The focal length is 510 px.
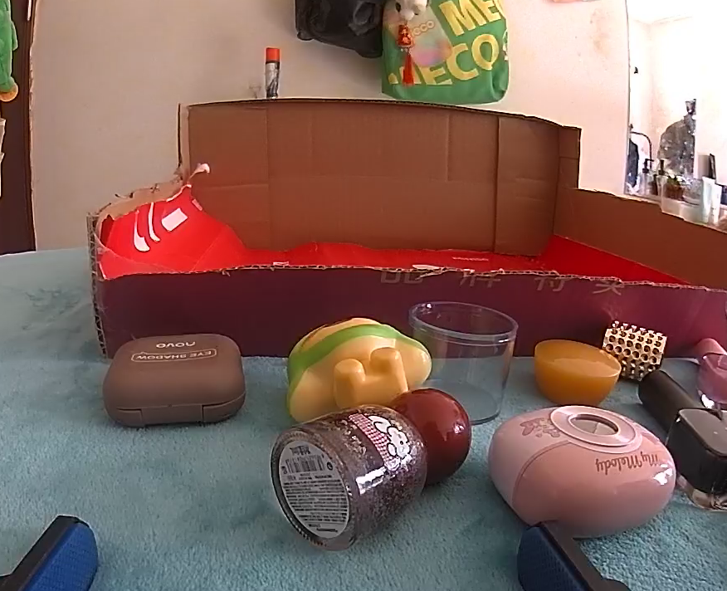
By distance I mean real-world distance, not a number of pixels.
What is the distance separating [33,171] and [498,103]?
4.306ft

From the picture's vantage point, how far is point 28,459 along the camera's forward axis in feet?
0.405

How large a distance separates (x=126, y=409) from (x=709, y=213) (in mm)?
1671

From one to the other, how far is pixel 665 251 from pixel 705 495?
252mm

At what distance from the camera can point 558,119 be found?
53.20 inches

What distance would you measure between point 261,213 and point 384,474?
1.219 feet

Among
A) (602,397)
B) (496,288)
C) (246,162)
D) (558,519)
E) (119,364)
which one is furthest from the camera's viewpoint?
(246,162)

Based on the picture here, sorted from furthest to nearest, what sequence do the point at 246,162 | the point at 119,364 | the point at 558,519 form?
the point at 246,162 → the point at 119,364 → the point at 558,519

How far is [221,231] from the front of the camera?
0.410 meters

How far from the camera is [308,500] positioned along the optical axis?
0.103 m

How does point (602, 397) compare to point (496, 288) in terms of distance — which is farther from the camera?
point (496, 288)

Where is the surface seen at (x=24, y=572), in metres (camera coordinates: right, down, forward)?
(-0.060, 0.048, 0.066)

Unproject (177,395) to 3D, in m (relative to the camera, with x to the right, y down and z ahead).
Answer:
(-0.058, 0.030, 0.150)

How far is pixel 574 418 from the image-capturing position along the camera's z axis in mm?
126

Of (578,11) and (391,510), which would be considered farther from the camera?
(578,11)

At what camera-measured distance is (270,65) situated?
113.6cm

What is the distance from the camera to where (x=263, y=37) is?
3.997ft

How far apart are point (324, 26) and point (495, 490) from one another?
4.002ft

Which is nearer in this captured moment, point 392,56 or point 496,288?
point 496,288

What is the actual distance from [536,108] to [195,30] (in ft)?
3.098

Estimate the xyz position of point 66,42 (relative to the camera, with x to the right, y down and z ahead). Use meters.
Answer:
(-0.793, -0.757, 1.145)

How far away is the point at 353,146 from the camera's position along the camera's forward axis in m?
0.444

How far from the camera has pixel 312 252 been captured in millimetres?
424
